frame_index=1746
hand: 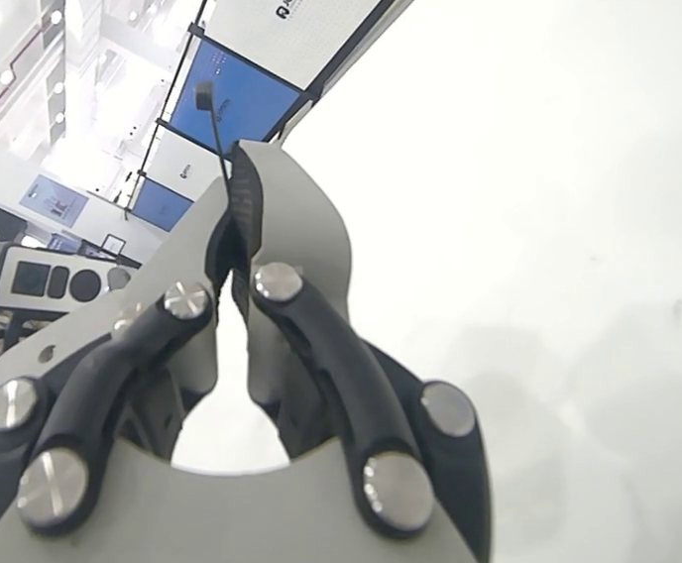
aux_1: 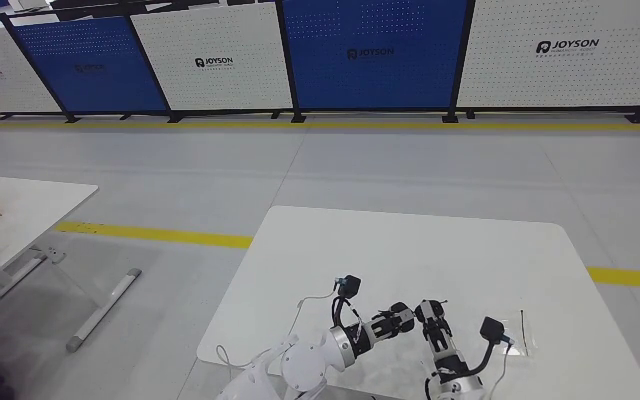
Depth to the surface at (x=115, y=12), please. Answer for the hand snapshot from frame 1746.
Close to 6383 mm.

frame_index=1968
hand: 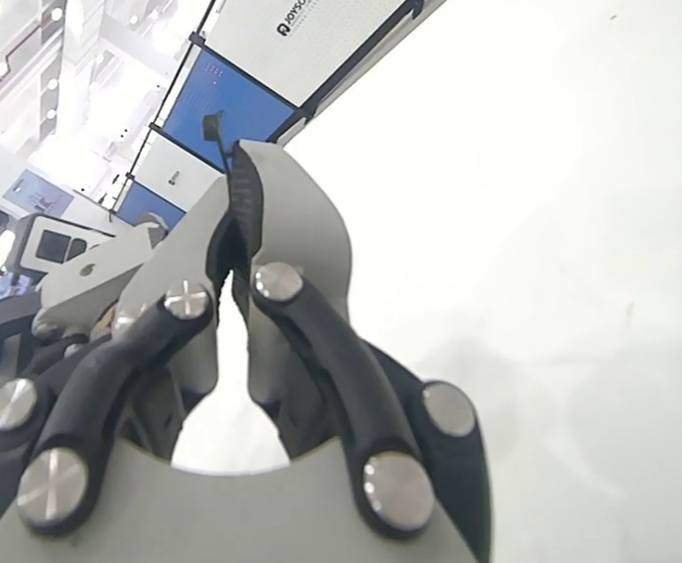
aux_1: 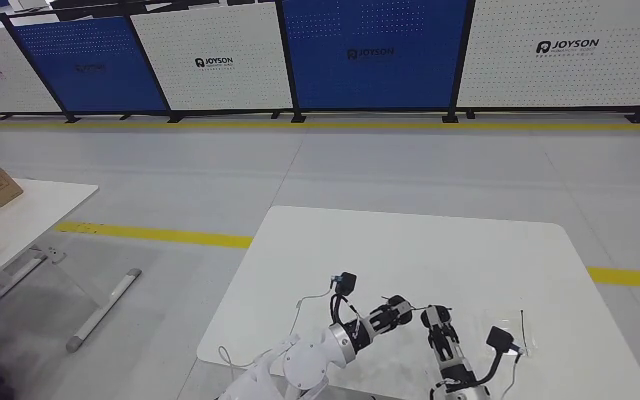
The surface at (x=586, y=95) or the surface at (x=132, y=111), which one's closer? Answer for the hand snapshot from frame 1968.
The surface at (x=586, y=95) is the nearer one.

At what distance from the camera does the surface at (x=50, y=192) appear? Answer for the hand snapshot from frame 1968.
The camera is 4687 mm from the surface at (x=50, y=192).

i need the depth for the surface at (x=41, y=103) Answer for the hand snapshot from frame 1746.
That's 6568 mm.

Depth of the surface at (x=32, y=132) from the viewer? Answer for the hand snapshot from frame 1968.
About 6517 mm from the camera.

